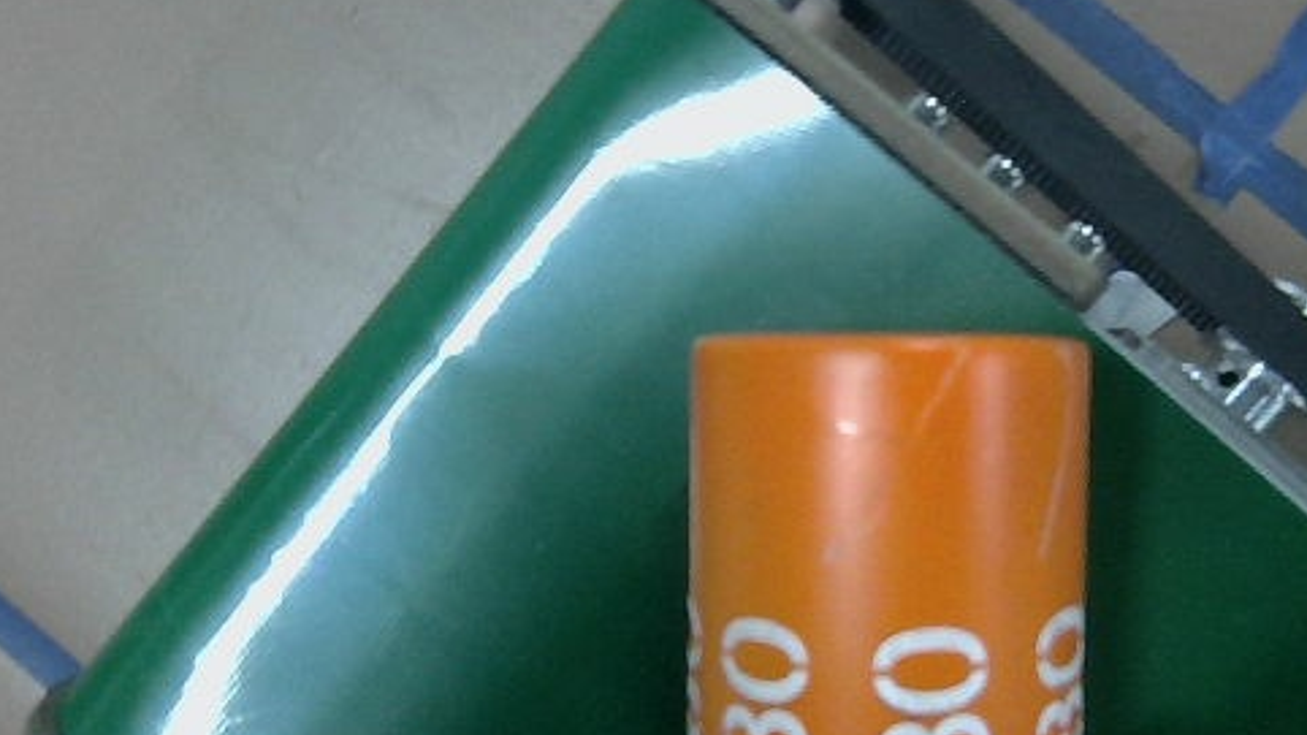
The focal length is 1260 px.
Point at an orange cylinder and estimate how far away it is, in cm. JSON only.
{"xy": [888, 484], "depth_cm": 12.9}
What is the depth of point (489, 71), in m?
0.252
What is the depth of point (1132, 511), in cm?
16.9
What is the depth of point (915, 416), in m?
0.128
